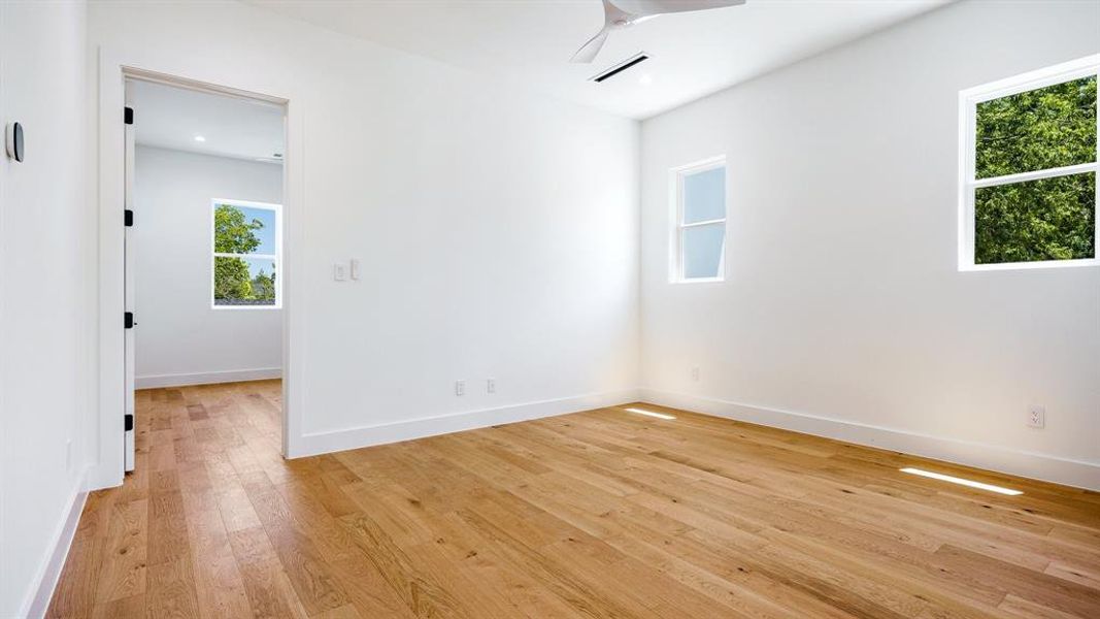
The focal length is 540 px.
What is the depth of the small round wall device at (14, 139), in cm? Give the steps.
Edge pixels: (15, 121), (15, 161)
Actual span ≈ 10.6 cm
Apparent span = 161 − 121 = 40 px
Depth = focal length × actual span ÷ apparent span = 540 × 10.6 ÷ 40 = 143.1 cm
